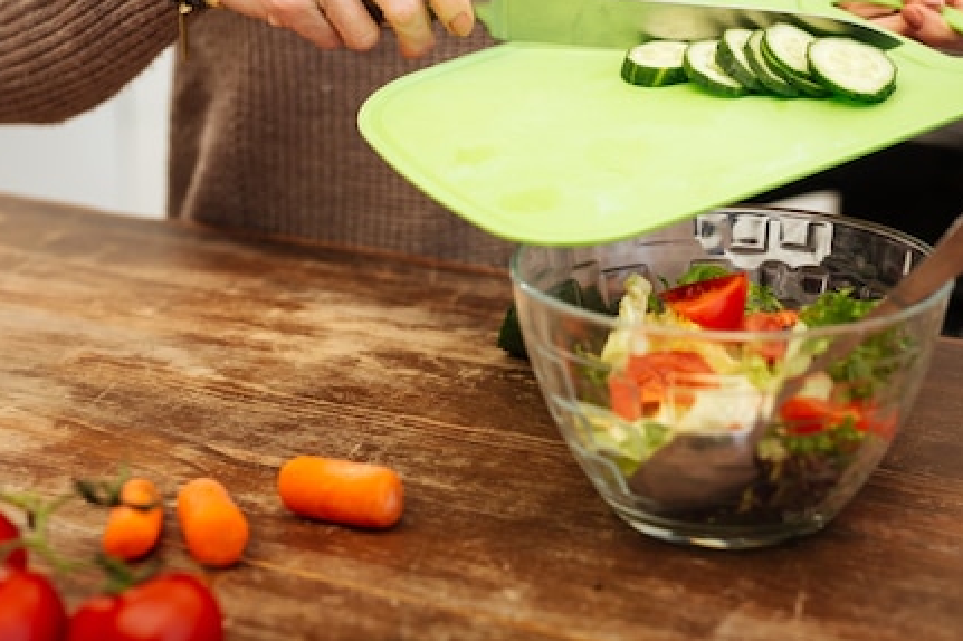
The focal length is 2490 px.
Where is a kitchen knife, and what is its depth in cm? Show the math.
Position in the image: (633, 16)
Edge pixels: (374, 7), (897, 39)
Apparent span = sqrt((897 - 374)^2 + (39 - 7)^2) = 524 px
Actual span: about 28.5 cm
Depth = focal length * actual span / apparent span = 2490 * 28.5 / 524 = 135.4 cm
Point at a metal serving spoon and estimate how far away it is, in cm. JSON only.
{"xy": [738, 450], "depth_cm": 110.9}
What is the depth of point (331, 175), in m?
1.728
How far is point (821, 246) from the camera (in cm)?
128.0
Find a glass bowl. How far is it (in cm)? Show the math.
Position in the image: (729, 387)
Edge pixels: (537, 378), (926, 365)
Apparent span = sqrt((926 - 537)^2 + (378 - 365)^2) = 389 px
Actual span: about 17.6 cm
Depth = focal length * actual span / apparent span = 2490 * 17.6 / 389 = 112.7 cm
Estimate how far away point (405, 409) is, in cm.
129.8
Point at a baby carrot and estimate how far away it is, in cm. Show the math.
Position in the image: (340, 490)
Edge pixels: (278, 479), (401, 501)
Apparent span = sqrt((401 - 278)^2 + (501 - 479)^2) = 125 px
Actual span: about 5.8 cm
Depth = focal length * actual span / apparent span = 2490 * 5.8 / 125 = 115.5 cm
